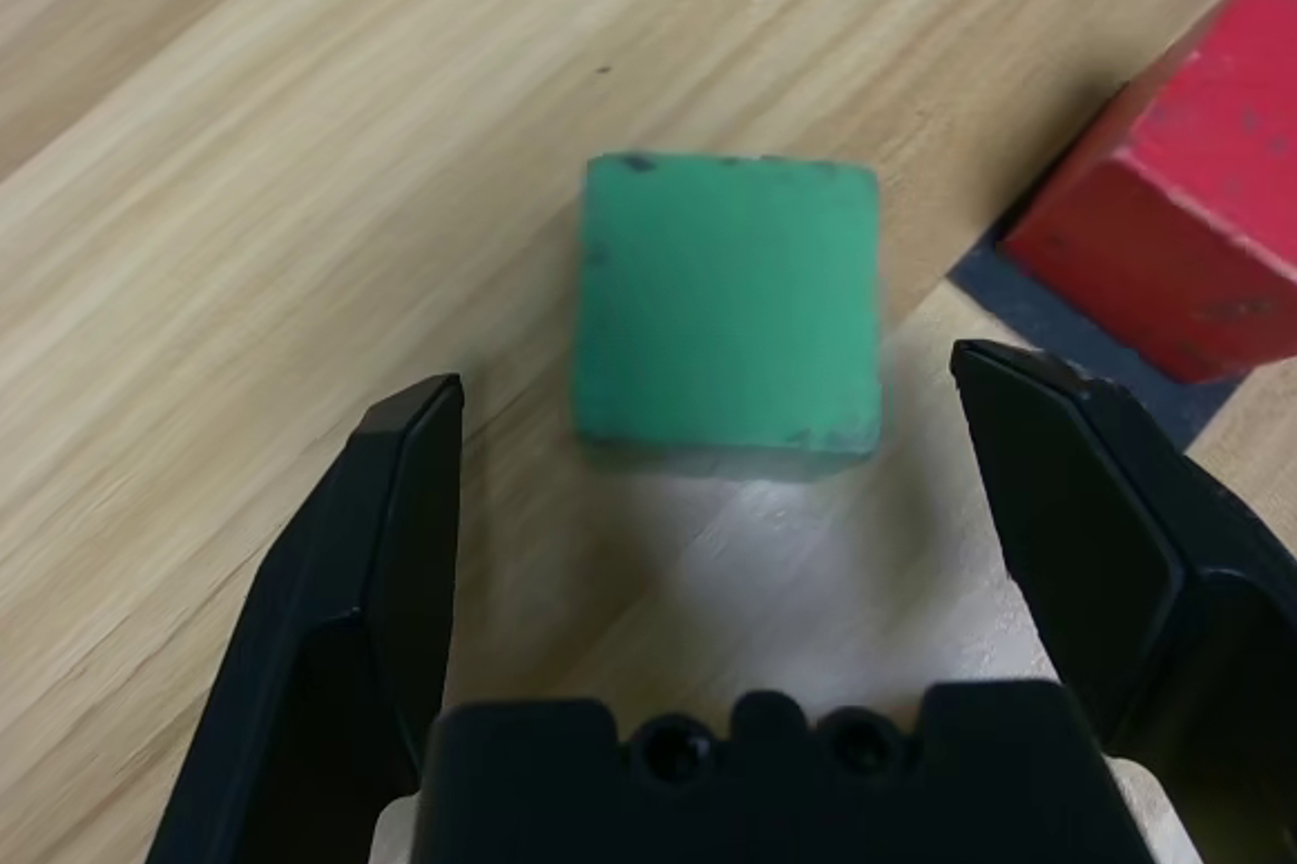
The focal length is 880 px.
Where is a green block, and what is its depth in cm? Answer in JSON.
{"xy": [731, 298], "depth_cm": 11.7}
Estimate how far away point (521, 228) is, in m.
0.161
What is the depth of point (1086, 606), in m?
0.094
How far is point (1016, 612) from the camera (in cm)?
14.2
